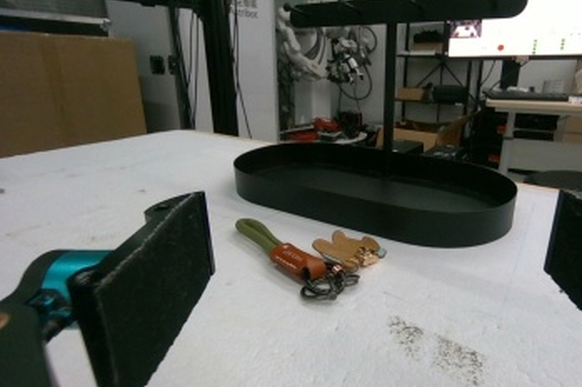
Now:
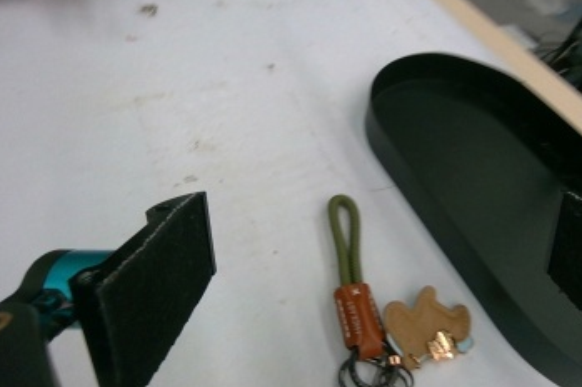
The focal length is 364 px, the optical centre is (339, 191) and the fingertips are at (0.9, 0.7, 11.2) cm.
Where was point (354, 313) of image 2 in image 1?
[292, 254]
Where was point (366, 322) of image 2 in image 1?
[303, 254]
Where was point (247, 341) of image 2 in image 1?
[211, 310]
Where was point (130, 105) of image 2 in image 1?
[3, 239]
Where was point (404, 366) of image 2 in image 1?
[346, 268]
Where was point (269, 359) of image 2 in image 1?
[238, 311]
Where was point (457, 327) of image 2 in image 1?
[370, 245]
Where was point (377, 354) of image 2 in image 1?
[323, 273]
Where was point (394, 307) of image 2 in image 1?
[318, 242]
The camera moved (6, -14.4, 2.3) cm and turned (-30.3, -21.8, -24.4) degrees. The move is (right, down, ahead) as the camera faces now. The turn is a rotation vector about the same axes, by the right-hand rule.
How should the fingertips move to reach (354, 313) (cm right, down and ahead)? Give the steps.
Same point in image 1: (292, 254)
Lens distortion: small
With the camera's turn undone = (292, 254) rotated by (30.3, 21.8, 24.4) degrees = (454, 62)
Parallax in y = 62 - 313 = -251 px
Pixels from centre = 62 - 191 = -129 px
Depth = (focal length × move down - pixels from centre × move ahead) / parallax = (364 × (-14.4) - (-129) × 2.3) / (-251) = (-5241.6 - (-296.7)) / (-251) = -4944.9 / (-251) = 19.7 cm
Right of the camera = (x - centre x) × depth / focal length = (354 - 339) × 19.7 / 364 = 0.8 cm
Down from the camera = (y - centre y) × depth / focal length = (313 - 191) × 19.7 / 364 = 6.6 cm
From the fingertips = (right, down, depth) - fingertips = (0.8, 6.6, 19.7) - (0.9, 0.7, 11.2) = (-0.1, 5.9, 8.5) cm
Would closing now pinch that exact spot? no
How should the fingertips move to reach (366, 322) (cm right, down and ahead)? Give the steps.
Same point in image 1: (303, 254)
Lens distortion: small
With the camera's turn undone = (303, 254) rotated by (30.3, 21.8, 24.4) degrees = (465, 67)
Parallax in y = 67 - 322 = -255 px
Pixels from centre = 67 - 191 = -124 px
Depth = (focal length × move down - pixels from centre × move ahead) / parallax = (364 × (-14.4) - (-124) × 2.3) / (-255) = (-5241.6 - (-285.2)) / (-255) = -4956.4 / (-255) = 19.4 cm
Right of the camera = (x - centre x) × depth / focal length = (366 - 339) × 19.4 / 364 = 1.4 cm
Down from the camera = (y - centre y) × depth / focal length = (322 - 191) × 19.4 / 364 = 7.0 cm
From the fingertips = (right, down, depth) - fingertips = (1.4, 7.0, 19.4) - (0.9, 0.7, 11.2) = (0.5, 6.3, 8.2) cm
Would closing now pinch that exact spot? no
